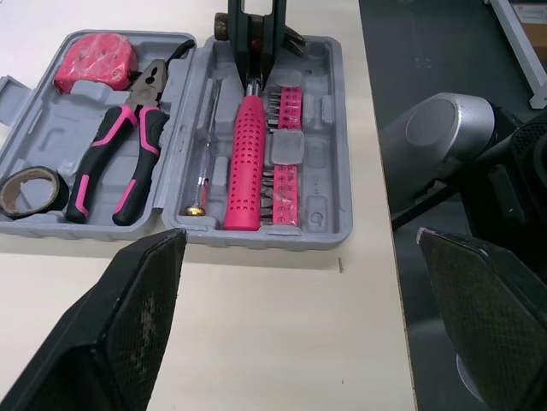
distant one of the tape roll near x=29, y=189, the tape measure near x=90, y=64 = The tape measure
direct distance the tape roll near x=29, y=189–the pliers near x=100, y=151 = 5.4 cm
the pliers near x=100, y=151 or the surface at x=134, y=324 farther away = The pliers near x=100, y=151
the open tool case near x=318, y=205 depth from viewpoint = 23.2 cm
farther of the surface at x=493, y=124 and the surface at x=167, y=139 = The surface at x=493, y=124
